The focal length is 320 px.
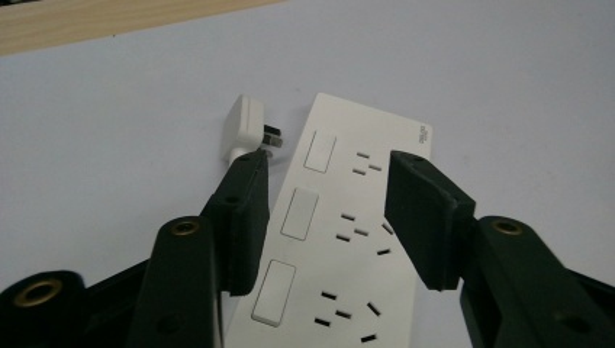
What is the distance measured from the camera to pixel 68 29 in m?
0.276

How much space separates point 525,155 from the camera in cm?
24.5

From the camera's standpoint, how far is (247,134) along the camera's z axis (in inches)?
7.39

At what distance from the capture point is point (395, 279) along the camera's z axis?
0.165 meters

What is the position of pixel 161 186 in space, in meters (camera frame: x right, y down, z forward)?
(-0.094, 0.008, 0.202)

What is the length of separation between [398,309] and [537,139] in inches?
7.71

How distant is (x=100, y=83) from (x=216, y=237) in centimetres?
22.4

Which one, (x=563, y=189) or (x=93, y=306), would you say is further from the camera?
(x=563, y=189)

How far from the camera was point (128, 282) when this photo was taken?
6.8 centimetres

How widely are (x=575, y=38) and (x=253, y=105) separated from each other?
0.353 meters

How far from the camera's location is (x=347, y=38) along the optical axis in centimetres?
28.9

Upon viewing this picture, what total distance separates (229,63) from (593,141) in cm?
30.9

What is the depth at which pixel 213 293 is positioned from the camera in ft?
0.183

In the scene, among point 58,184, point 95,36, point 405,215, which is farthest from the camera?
point 95,36

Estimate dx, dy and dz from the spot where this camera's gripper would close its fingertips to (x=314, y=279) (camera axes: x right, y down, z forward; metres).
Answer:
(-0.007, 0.051, 0.049)

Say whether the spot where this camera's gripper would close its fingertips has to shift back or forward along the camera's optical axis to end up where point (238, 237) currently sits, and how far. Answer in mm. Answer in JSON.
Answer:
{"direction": "back", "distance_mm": 35}

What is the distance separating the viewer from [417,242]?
91 mm

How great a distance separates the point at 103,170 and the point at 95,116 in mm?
46

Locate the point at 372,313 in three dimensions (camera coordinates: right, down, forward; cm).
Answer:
(3.2, 6.9, 15.6)

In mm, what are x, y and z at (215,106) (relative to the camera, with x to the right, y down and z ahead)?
(-69, -51, 236)

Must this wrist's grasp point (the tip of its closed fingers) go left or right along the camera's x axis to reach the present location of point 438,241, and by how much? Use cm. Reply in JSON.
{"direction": "right", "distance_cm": 2.4}

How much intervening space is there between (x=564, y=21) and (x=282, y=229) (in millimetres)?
392

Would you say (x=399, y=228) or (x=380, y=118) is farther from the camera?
(x=380, y=118)

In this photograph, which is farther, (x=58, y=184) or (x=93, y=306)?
(x=58, y=184)

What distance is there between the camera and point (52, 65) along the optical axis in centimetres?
23.8

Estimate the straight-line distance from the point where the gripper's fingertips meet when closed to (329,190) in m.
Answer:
0.074

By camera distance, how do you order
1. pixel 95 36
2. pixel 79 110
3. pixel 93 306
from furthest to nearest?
1. pixel 95 36
2. pixel 79 110
3. pixel 93 306
